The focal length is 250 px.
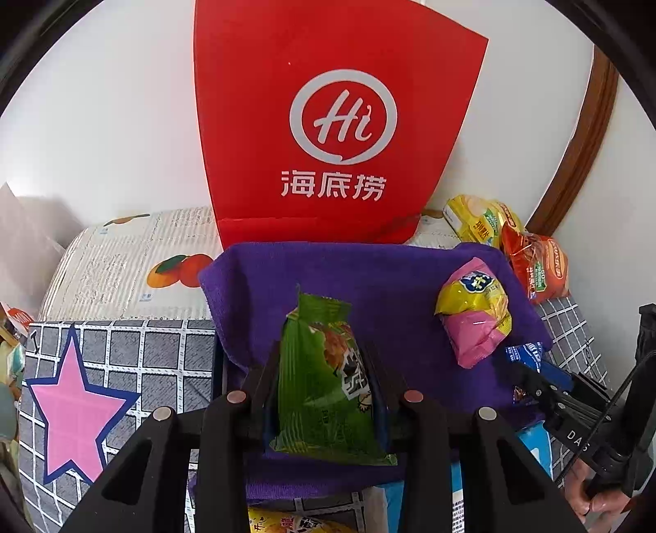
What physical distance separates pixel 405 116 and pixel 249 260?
0.191 m

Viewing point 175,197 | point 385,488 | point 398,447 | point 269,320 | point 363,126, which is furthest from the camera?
point 175,197

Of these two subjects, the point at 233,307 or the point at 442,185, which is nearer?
the point at 233,307

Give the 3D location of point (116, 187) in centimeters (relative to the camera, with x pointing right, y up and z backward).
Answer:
(-30.2, 13.9, -25.5)

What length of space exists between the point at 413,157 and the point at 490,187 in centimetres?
31.5

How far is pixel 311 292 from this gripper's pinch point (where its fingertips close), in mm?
118

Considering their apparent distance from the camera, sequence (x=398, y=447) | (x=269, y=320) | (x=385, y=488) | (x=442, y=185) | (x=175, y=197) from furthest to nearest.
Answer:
1. (x=442, y=185)
2. (x=175, y=197)
3. (x=269, y=320)
4. (x=385, y=488)
5. (x=398, y=447)

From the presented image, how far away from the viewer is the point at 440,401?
19.2 cm

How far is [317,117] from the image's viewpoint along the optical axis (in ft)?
0.533

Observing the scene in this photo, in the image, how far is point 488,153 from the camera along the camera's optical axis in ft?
1.074

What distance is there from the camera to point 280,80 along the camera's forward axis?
13.4cm

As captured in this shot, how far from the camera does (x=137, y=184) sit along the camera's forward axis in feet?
0.869

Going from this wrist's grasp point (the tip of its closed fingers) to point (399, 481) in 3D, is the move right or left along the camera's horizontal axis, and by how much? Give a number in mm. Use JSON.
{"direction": "right", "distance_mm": 45}

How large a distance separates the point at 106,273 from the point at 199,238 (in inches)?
5.38

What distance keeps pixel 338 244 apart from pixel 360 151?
94mm

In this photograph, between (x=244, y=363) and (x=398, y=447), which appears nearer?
(x=398, y=447)

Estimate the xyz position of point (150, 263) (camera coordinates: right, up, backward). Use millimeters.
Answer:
(-208, 24, -250)

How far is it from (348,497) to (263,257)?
0.222 meters

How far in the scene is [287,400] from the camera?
0.083 m

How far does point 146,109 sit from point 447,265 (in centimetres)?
41.3

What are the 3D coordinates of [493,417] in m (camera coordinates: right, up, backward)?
(0.056, -0.044, -0.060)

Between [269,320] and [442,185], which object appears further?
[442,185]

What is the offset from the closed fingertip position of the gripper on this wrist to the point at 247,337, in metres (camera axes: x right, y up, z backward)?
(-0.064, -0.011, -0.075)

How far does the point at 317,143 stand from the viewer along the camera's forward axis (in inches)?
7.21

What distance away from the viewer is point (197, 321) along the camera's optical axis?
0.213m

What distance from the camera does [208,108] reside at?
0.140 meters

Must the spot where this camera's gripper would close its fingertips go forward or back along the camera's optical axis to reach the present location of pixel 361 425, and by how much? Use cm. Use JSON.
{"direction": "back", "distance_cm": 4.9}
